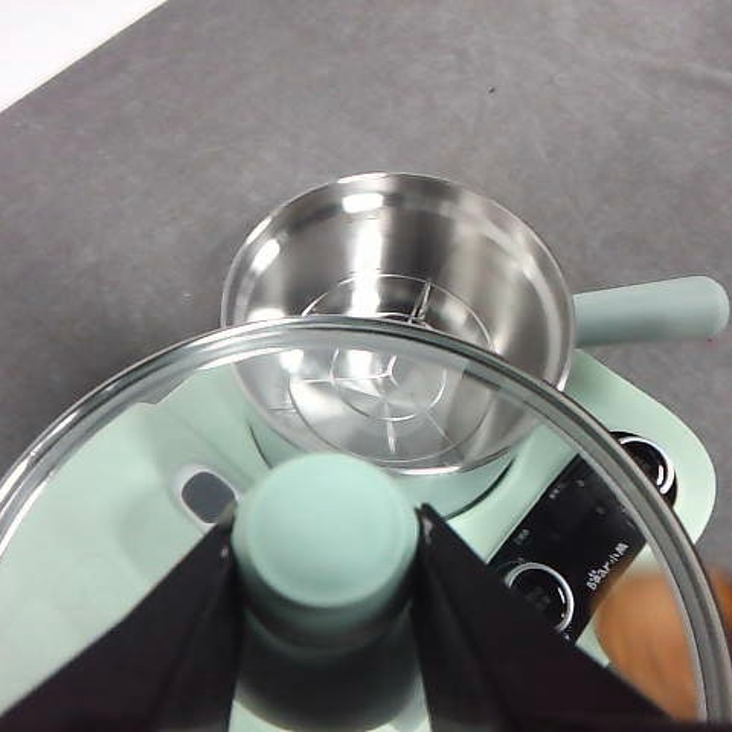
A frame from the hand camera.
Judging by the image, how wide do you think the mint-green knob located at (327, 526) is, in cm?
2.7
How far back from the lens is the mint-green knob located at (327, 526), in cm?
10.8
